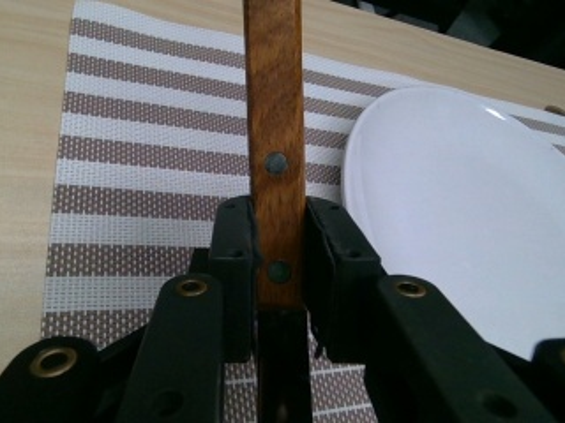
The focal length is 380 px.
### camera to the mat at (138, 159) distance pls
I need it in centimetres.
approx. 14.8 centimetres

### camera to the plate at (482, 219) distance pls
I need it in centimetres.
approx. 21.4 centimetres

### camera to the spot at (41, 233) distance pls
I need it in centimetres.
approx. 11.9 centimetres

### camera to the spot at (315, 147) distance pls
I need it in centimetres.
approx. 19.4 centimetres

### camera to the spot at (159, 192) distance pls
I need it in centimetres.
approx. 14.4 centimetres

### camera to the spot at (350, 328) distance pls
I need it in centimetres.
approx. 8.0 centimetres

